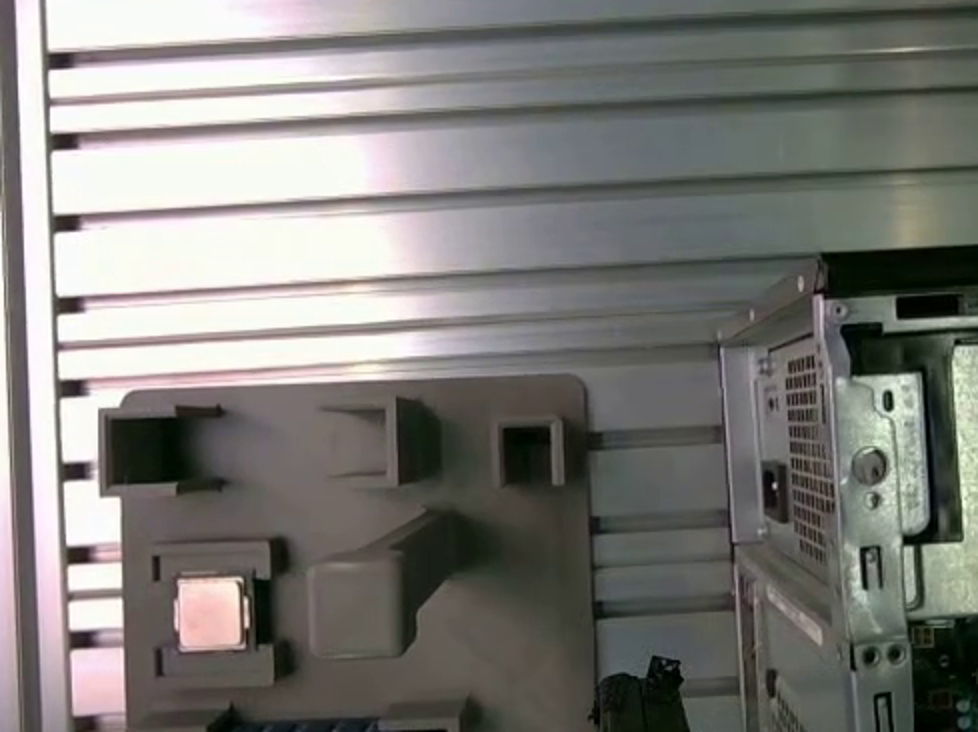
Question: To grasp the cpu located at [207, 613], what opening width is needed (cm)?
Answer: The width across the cpu located at [207, 613] works out to 3.3 cm.

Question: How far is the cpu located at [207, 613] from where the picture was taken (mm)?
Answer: The estimated depth of the cpu located at [207, 613] from the camera is 356 mm.

